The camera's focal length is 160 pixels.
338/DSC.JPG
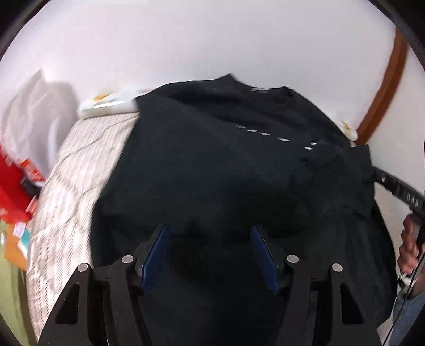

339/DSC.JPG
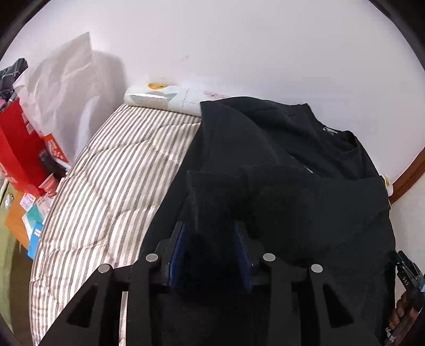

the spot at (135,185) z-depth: 0.178 m
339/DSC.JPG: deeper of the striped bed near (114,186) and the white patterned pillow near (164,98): the white patterned pillow
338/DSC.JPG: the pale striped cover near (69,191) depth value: 0.173 m
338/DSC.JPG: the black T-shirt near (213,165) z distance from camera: 0.218 m
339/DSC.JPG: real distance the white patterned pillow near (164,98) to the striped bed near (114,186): 0.168 m
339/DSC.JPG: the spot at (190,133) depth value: 0.243 m
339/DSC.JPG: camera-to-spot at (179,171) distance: 0.183 m
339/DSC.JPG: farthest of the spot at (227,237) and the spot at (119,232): the spot at (119,232)
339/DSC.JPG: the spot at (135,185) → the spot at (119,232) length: 0.058 m
